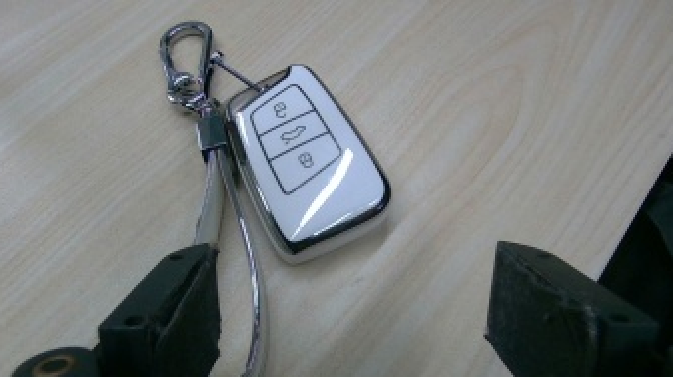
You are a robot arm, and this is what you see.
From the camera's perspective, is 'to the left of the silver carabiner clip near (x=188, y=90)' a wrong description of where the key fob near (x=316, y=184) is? yes
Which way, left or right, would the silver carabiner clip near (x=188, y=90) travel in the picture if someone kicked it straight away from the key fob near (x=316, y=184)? left
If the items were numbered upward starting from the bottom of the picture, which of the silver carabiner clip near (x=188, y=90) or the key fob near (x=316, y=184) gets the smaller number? the key fob
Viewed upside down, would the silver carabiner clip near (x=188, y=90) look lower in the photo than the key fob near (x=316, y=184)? yes
